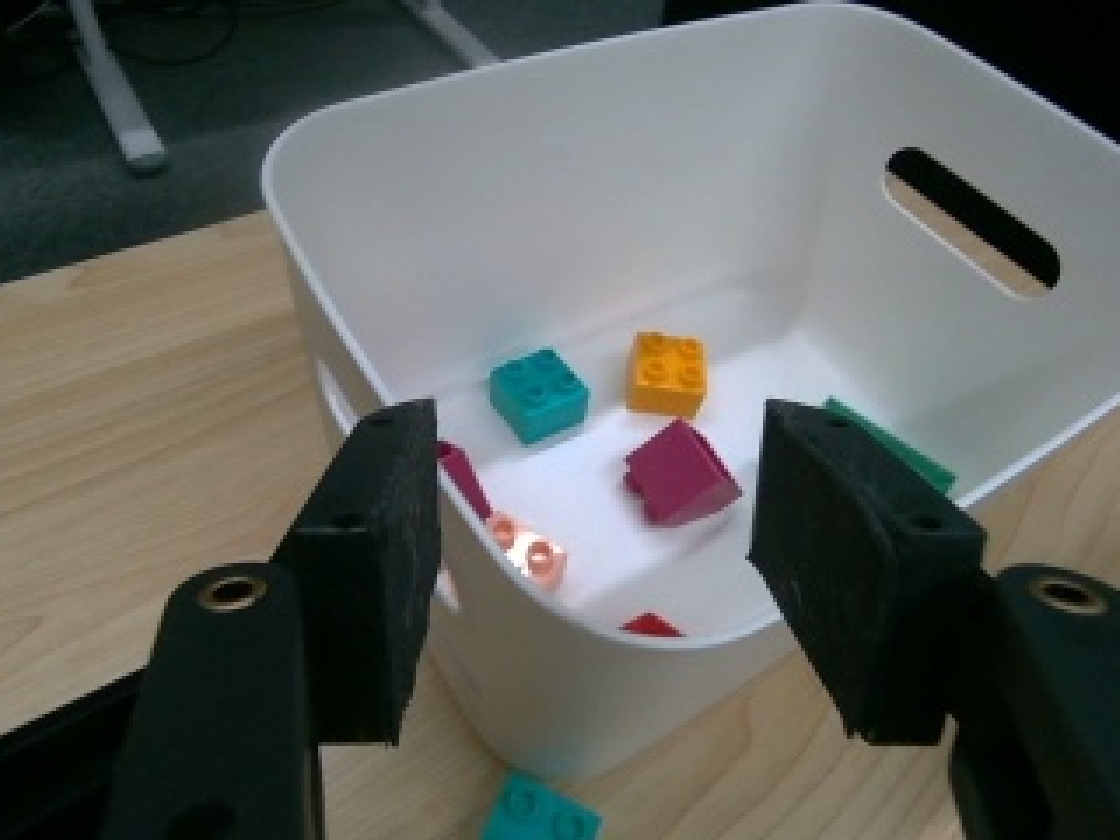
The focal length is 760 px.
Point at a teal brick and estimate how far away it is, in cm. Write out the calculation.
Location: (537, 390)
Edges: (519, 357), (558, 435)
Apparent span = sqrt((558 - 519)^2 + (435 - 357)^2) = 87 px
True span: about 3.7 cm
Distance = focal length * true span / apparent span = 760 * 3.7 / 87 = 32.3 cm
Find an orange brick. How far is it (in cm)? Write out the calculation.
Location: (670, 372)
Edges: (633, 369), (709, 381)
Apparent span = sqrt((709 - 633)^2 + (381 - 369)^2) = 77 px
True span: about 3.3 cm
Distance = focal length * true span / apparent span = 760 * 3.3 / 77 = 32.6 cm
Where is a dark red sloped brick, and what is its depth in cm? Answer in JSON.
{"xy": [680, 474], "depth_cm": 29.8}
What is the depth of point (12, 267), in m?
1.22
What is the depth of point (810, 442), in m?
0.09
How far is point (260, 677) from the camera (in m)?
0.06
